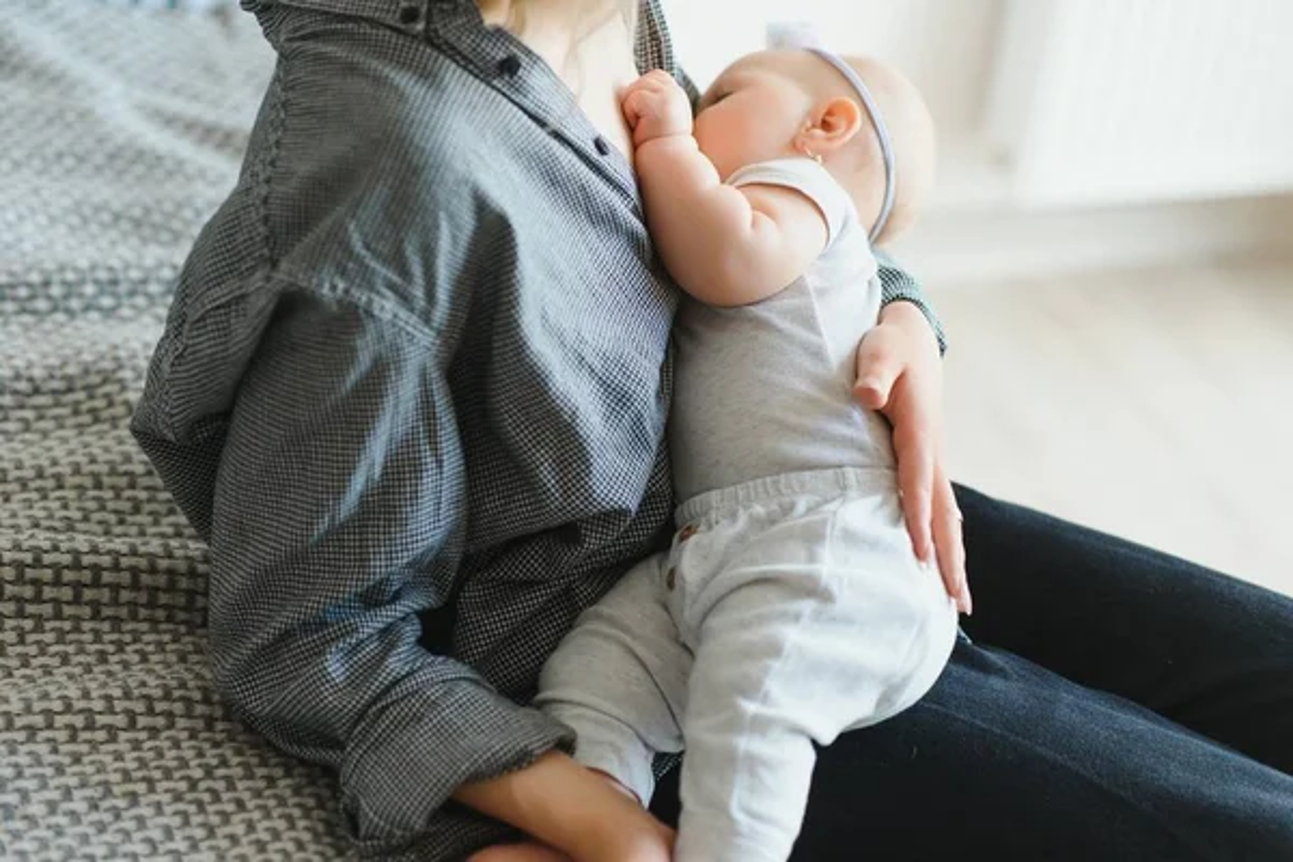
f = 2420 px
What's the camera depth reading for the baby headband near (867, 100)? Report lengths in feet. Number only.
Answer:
4.9
